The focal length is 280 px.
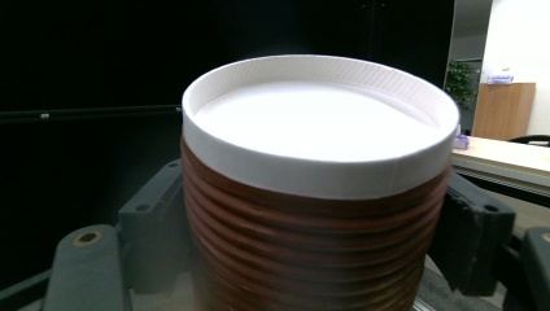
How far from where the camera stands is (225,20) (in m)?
1.186

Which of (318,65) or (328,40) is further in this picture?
(328,40)

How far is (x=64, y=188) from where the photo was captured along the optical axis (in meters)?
1.090

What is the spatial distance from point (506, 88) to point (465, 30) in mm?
1218

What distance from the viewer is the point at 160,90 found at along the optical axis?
1.177m

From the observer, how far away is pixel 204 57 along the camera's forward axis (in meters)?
1.210

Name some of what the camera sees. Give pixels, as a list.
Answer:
- held cup (311, 195)

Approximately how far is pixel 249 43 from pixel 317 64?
1.242 m

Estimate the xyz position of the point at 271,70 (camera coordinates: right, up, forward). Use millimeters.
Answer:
(-1, 31, 103)

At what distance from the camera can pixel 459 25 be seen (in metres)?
4.042

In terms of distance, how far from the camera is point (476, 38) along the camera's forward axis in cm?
403.7

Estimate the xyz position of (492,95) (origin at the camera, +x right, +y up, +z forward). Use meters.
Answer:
(2.794, 0.780, 3.570)

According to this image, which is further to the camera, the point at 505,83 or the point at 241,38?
the point at 505,83

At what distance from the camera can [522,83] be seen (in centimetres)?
326.7

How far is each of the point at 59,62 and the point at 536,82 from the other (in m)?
4.503

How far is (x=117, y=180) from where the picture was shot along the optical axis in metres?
1.167

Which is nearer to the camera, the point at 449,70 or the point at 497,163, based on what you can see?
the point at 497,163

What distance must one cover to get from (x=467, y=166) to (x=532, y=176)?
260 millimetres
